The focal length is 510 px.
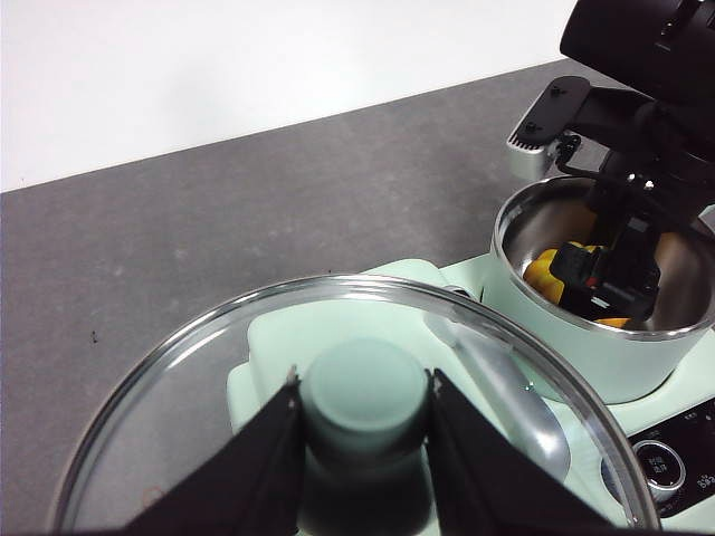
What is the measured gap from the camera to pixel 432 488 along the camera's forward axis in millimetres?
106

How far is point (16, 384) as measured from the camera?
0.45 metres

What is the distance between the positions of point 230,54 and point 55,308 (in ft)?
1.15

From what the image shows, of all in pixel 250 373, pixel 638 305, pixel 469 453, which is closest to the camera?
pixel 469 453

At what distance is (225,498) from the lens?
0.07 metres

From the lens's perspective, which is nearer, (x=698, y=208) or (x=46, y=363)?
(x=698, y=208)

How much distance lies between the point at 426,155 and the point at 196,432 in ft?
1.83

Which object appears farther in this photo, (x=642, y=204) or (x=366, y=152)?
(x=366, y=152)

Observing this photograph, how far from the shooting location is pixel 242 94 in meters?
0.66

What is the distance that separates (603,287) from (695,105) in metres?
0.12

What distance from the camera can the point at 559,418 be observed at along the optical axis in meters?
0.17

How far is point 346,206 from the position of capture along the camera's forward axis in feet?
1.98

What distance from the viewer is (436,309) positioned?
0.640ft

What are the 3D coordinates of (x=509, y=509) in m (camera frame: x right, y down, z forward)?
(0.020, 0.033, 0.069)

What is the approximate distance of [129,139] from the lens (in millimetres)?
640

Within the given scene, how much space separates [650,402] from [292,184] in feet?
1.46

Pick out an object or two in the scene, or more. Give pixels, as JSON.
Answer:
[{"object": "glass lid", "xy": [335, 426]}]

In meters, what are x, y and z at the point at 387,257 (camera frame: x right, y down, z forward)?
(0.023, -0.012, 0.545)
